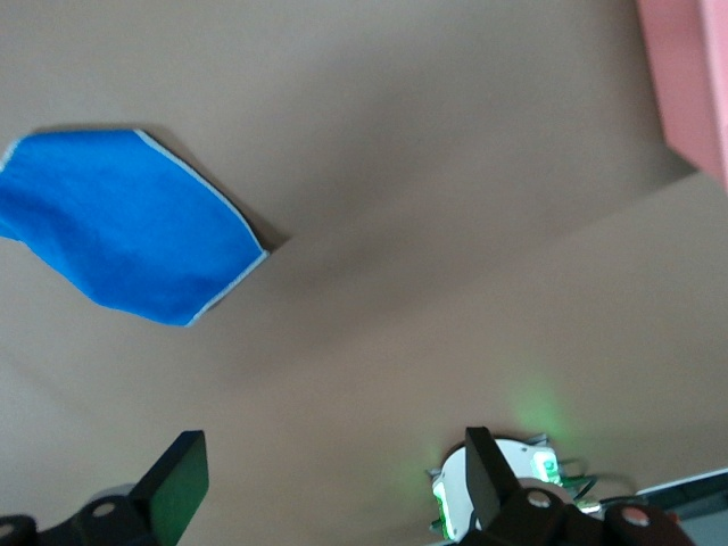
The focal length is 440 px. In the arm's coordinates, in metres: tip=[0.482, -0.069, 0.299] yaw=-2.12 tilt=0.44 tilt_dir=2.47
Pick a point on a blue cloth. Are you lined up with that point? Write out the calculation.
Blue cloth: pixel (109, 209)
Where the gripper would land: (370, 170)
Gap right in the image ≈ -0.270 m
Gap up in the image ≈ -0.043 m
Image right, in the arm's axes = (cos(yaw), sin(yaw)) = (cos(-2.12), sin(-2.12)) = (-0.522, -0.853)
Image up, in the arm's axes = (-sin(yaw), cos(yaw)) = (0.853, -0.522)
Move = gap right × image right + gap up × image up = -0.270 × (-0.522, -0.853) + (-0.043) × (0.853, -0.522) = (0.104, 0.253) m
New position = tip + move = (0.482, -0.069) + (0.104, 0.253) = (0.586, 0.184) m
Distance to move = √(0.104² + 0.253²) = 0.274 m
Lined up (within 0.02 m)? 0.274 ≥ 0.02, so no
